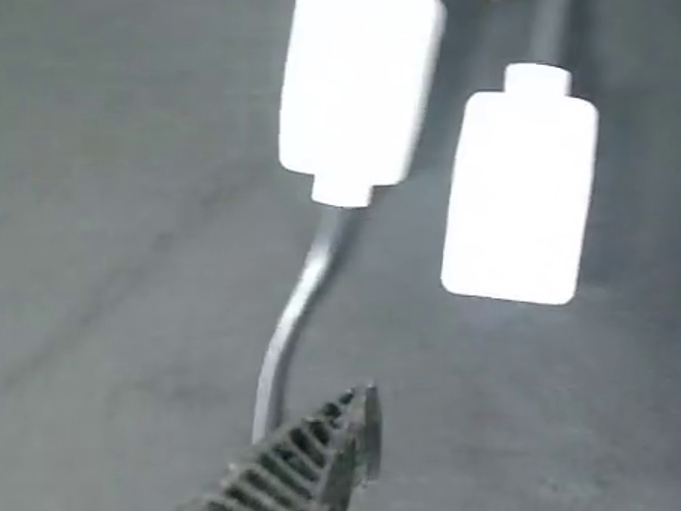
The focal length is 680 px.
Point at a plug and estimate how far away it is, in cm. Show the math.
Pixel: (368, 30)
Edges: (284, 79), (426, 101)
Apparent size = sqrt((426 - 284)^2 + (101 - 79)^2) = 144 px
Physical size ≈ 3.9 cm
Distance from the camera = focal length * physical size / apparent size = 680 * 3.9 / 144 = 18.4 cm
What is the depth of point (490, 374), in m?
0.19
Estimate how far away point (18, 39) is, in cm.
19.7
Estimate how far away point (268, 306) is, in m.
0.20
